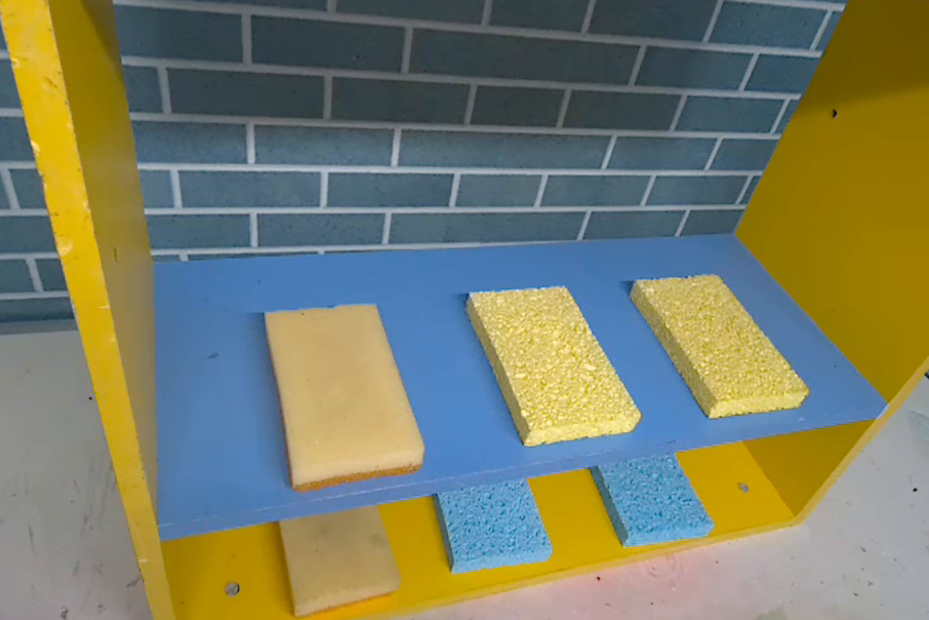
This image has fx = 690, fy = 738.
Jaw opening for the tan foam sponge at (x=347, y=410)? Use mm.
approximately 68 mm
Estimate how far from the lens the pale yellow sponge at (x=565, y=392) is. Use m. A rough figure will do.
approximately 0.43 m
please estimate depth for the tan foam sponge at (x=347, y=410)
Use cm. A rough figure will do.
approximately 38 cm
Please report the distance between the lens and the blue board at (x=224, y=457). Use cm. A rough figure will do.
approximately 37 cm
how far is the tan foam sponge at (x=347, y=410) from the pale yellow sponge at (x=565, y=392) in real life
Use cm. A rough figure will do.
approximately 14 cm
